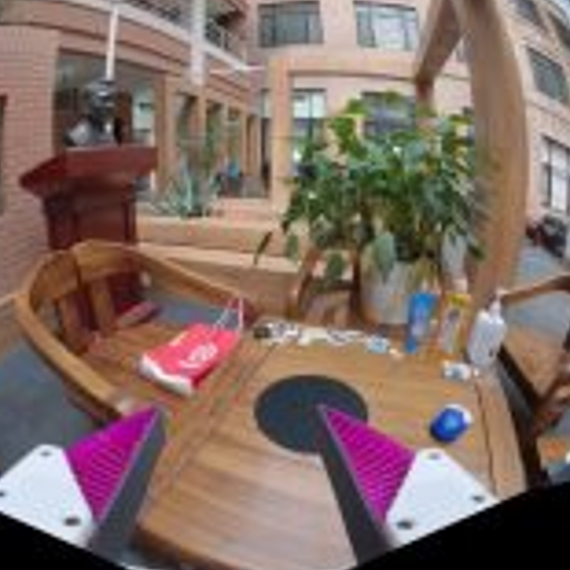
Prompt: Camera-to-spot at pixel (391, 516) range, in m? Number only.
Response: 0.07

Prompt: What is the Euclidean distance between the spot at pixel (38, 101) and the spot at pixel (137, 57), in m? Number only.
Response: 3.74

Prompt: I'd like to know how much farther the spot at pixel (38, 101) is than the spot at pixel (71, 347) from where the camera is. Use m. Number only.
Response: 0.43

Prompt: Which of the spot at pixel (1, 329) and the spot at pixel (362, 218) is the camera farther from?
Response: spot at pixel (1, 329)

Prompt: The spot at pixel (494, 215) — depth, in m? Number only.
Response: 1.49

